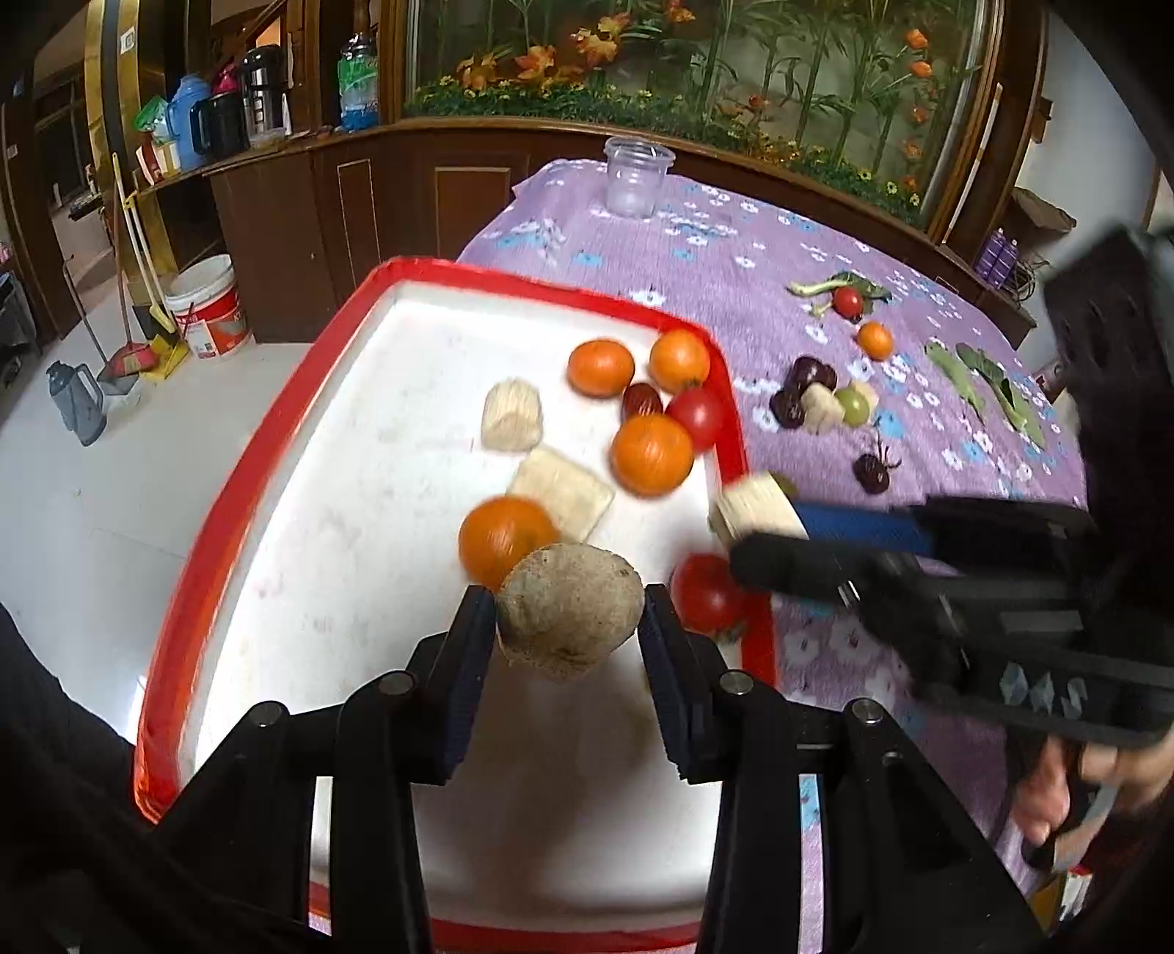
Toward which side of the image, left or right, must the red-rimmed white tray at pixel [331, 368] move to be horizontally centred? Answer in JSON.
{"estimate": "right"}

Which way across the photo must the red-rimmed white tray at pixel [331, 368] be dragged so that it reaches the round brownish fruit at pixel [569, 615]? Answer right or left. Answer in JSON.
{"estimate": "right"}

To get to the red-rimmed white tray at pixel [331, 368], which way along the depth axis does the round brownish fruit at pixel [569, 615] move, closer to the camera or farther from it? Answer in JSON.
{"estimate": "farther"}

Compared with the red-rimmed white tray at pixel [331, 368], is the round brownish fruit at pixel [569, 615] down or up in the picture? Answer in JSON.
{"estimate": "down"}

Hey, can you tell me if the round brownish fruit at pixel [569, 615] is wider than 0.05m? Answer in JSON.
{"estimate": false}

